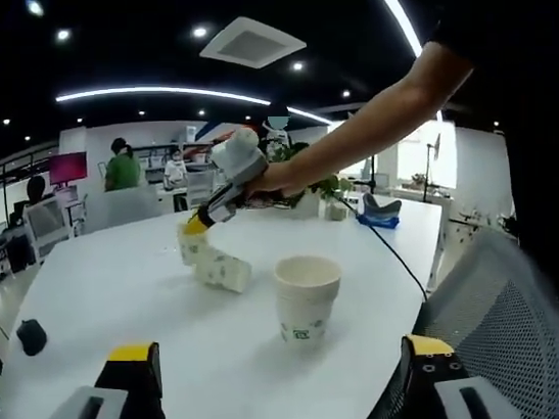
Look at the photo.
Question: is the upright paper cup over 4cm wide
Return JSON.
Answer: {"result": true}

